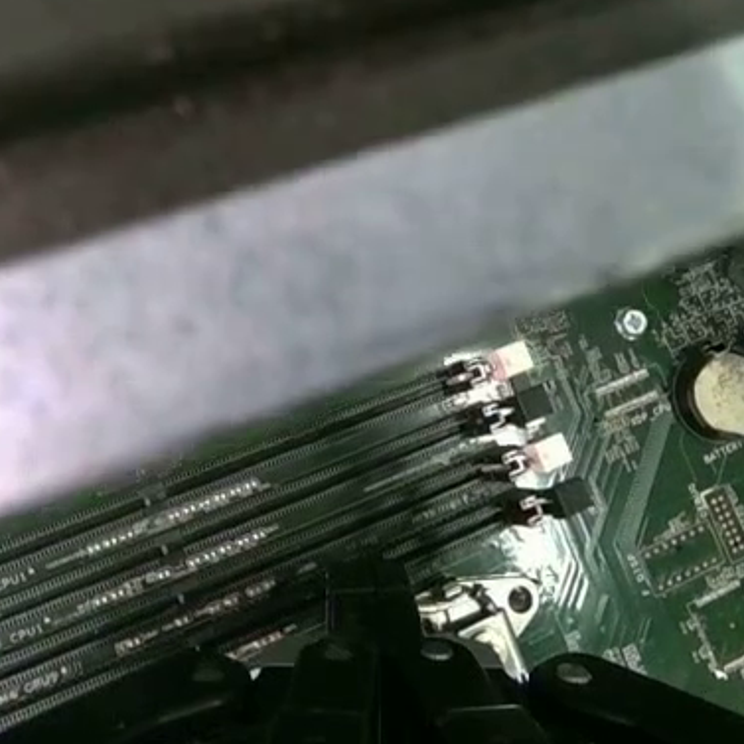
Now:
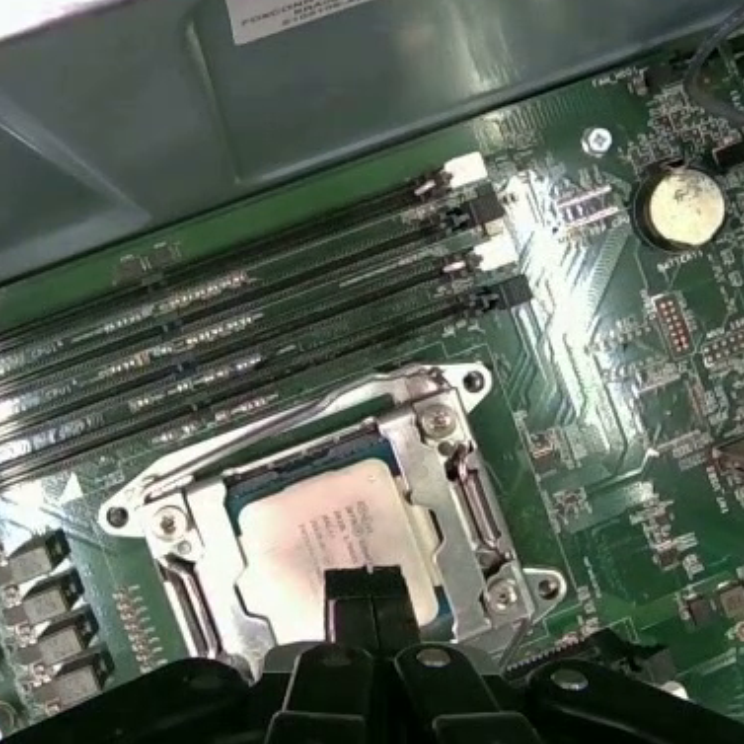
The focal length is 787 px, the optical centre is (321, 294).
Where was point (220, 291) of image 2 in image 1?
[228, 500]
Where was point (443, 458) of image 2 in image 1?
hidden
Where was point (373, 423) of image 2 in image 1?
hidden
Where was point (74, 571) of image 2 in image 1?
out of view
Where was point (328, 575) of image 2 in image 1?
out of view
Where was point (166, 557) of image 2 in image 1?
out of view
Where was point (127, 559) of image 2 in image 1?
out of view
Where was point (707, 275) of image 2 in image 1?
out of view
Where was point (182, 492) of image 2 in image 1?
out of view
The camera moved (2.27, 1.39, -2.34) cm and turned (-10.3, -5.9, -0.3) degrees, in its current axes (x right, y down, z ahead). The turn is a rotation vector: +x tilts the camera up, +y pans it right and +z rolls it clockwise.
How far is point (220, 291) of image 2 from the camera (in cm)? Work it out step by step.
Match in image 1: (228, 500)
Lens distortion: small
Without the rotation = (228, 500) rotated by (10.3, 5.9, 0.3) degrees = (311, 353)
Shift in x = 311 - 220 = 91 px
Pixels from centre = 311 - 321 = -10 px
Depth = (focal length * move right - pixels from centre * move ahead) / shift = (787 * 2.27 - (-10) * (-2.34)) / 91 = (1786.49 - 23.4) / 91 = 1763.09 / 91 = 19.4 cm
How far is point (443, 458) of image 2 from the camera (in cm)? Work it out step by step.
Match in image 1: hidden, so can't triangulate
Depth ~ 19.2 cm
